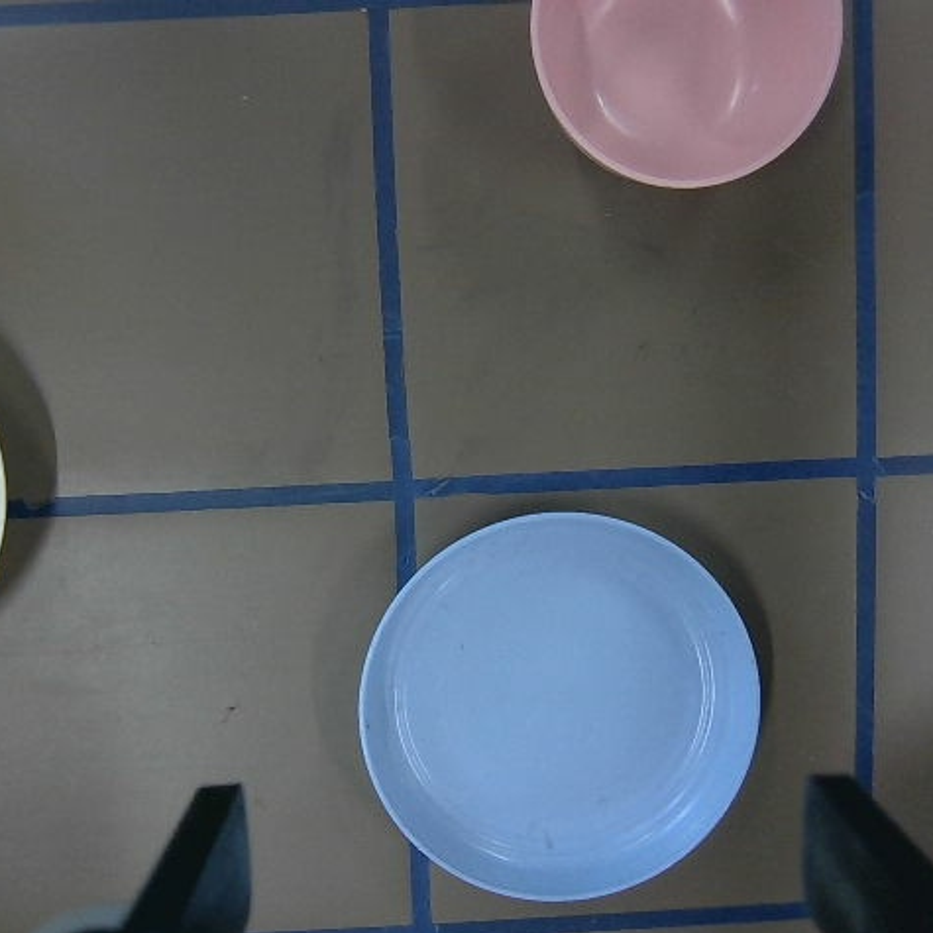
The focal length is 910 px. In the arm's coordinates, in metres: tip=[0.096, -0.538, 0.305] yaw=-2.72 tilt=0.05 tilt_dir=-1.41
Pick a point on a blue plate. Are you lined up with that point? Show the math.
Blue plate: pixel (558, 682)
Spot straight below the gripper: (470, 562)
Gap right in the image ≈ 0.045 m
Gap up in the image ≈ -0.066 m
Image right, in the arm's axes = (cos(yaw), sin(yaw)) = (cos(-2.72), sin(-2.72)) = (-0.912, -0.409)
Image up, in the arm's axes = (-sin(yaw), cos(yaw)) = (0.409, -0.912)
Move = gap right × image right + gap up × image up = 0.045 × (-0.912, -0.409) + (-0.066) × (0.409, -0.912) = (-0.068, 0.042) m
Target = tip + move = (0.096, -0.538) + (-0.068, 0.042) = (0.028, -0.496) m
Length of the move = √((-0.068)² + 0.042²) = 0.080 m
Lined up (within 0.02 m)? 0.080 ≥ 0.02, so no
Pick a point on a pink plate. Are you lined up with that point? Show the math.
Pink plate: pixel (680, 93)
Spot straight below the gripper: (470, 562)
Gap right in the image ≈ 0.107 m
Gap up in the image ≈ 0.231 m
Image right, in the arm's axes = (cos(yaw), sin(yaw)) = (cos(-2.72), sin(-2.72)) = (-0.912, -0.409)
Image up, in the arm's axes = (-sin(yaw), cos(yaw)) = (0.409, -0.912)
Move = gap right × image right + gap up × image up = 0.107 × (-0.912, -0.409) + 0.231 × (0.409, -0.912) = (-0.003, -0.254) m
Target = tip + move = (0.096, -0.538) + (-0.003, -0.254) = (0.093, -0.792) m
Length of the move = √((-0.003)² + (-0.254)²) = 0.254 m
Lined up (within 0.02 m)? 0.254 ≥ 0.02, so no
